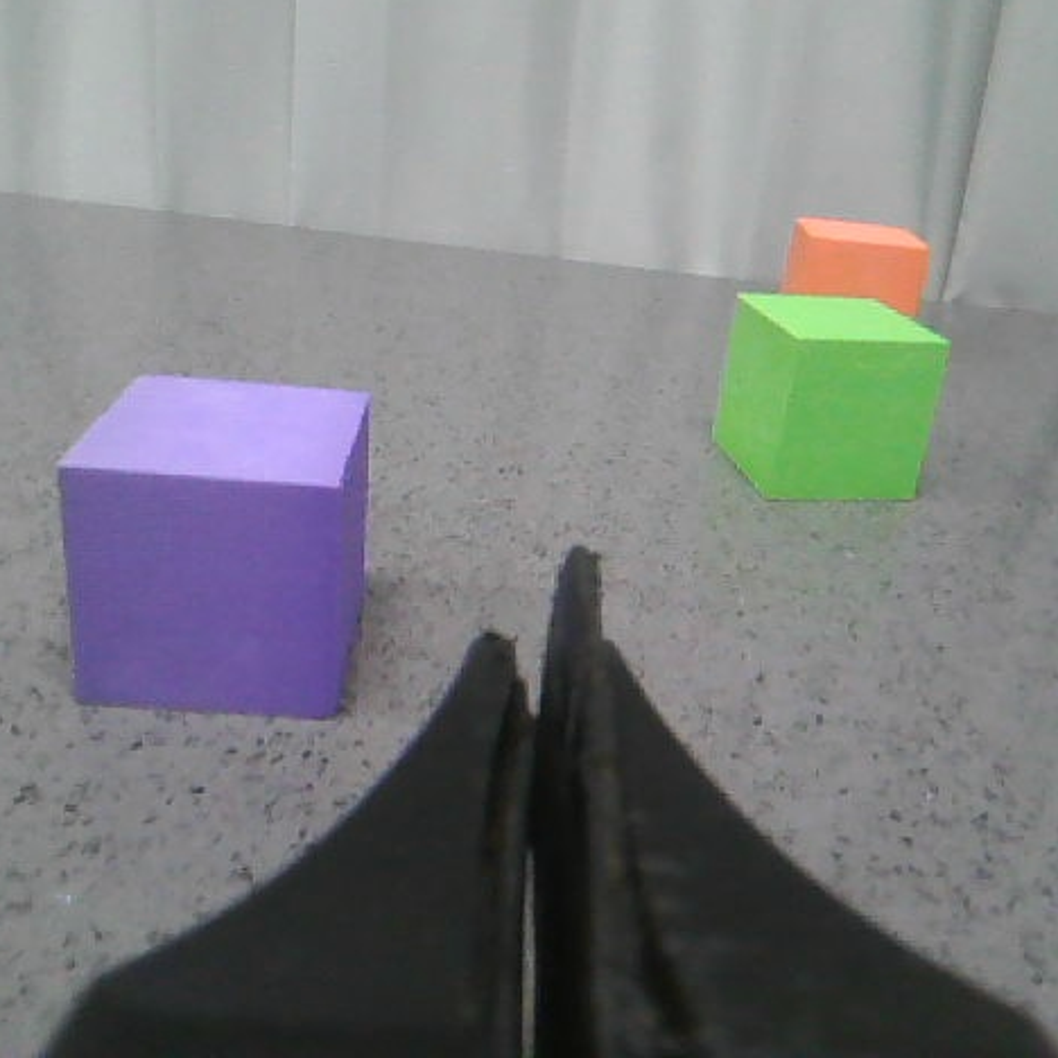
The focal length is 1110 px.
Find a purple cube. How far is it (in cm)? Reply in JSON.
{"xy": [215, 493], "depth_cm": 23.9}
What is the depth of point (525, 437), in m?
0.440
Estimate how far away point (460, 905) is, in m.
0.067
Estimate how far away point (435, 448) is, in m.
0.421
